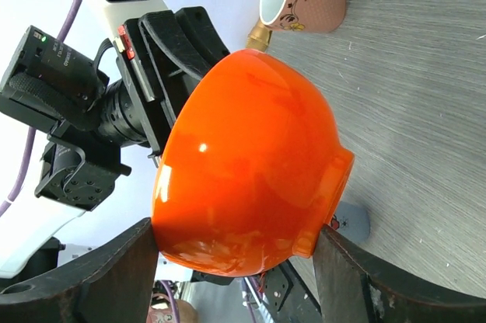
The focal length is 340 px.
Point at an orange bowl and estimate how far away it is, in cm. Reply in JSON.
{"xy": [257, 162], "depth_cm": 11.9}
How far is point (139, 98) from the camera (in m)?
0.223
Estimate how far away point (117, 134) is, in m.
0.283
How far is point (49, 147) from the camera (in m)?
0.340
